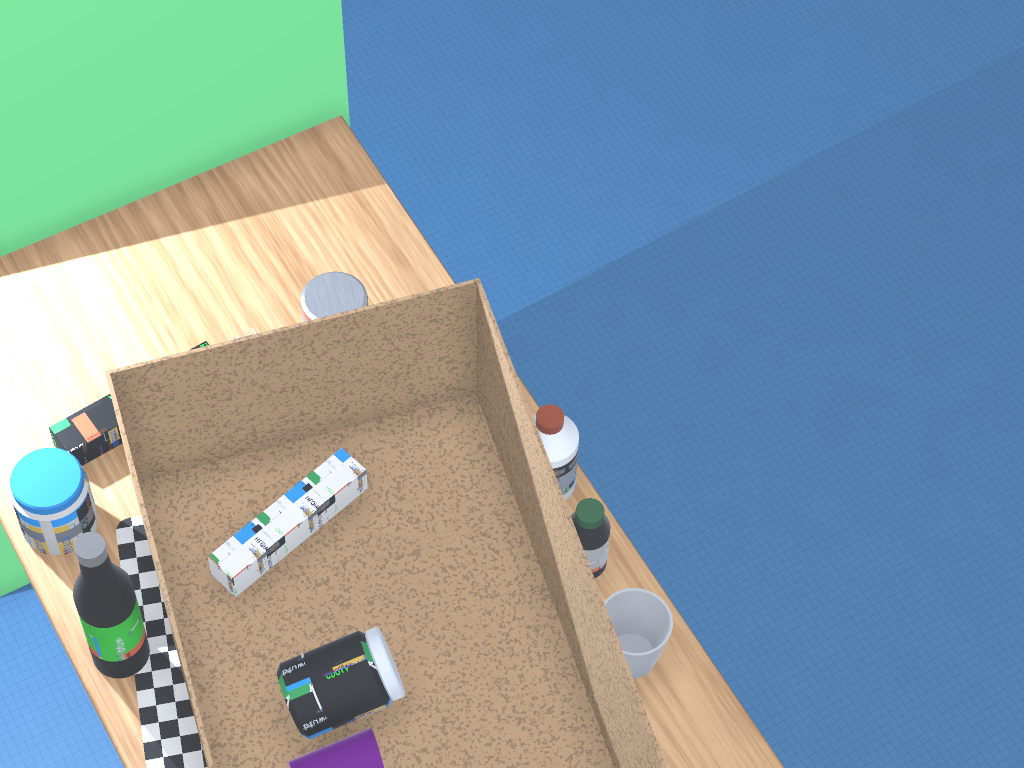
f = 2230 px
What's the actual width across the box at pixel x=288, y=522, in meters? ~0.05 m
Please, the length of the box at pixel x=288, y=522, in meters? ~0.20 m
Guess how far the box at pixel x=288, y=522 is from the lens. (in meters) ~2.38 m
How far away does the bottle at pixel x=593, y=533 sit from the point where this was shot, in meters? ~2.32 m
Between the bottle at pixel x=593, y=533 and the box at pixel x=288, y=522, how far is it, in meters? ~0.33 m
